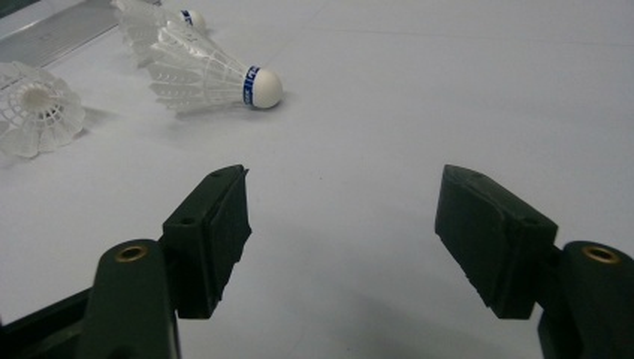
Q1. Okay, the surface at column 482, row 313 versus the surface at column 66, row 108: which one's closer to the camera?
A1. The surface at column 482, row 313

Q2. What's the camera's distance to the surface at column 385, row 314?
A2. 126 millimetres

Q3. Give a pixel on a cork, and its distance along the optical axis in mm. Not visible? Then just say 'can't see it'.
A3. column 266, row 89, 217 millimetres

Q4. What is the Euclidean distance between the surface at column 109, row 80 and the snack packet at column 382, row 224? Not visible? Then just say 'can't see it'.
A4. can't see it

